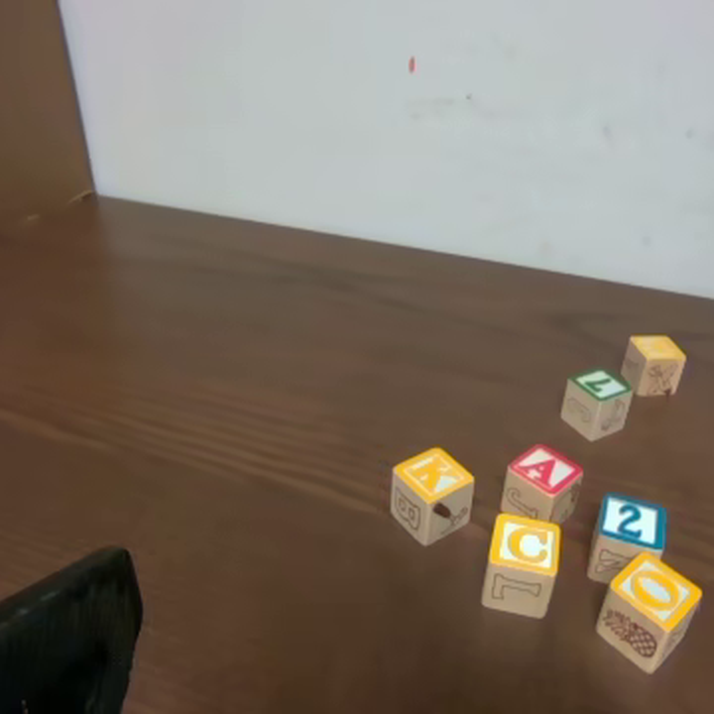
the block at (653, 595) vertical displacement from end effector boresight, wrist camera: down: 133 millimeters
gap fingertips the yellow-faced cube at (653, 365): 366 millimeters
L/R of the block at (653, 595) w.r.t. gripper: right
remaining end effector advance to the block at (653, 595): 124 millimeters
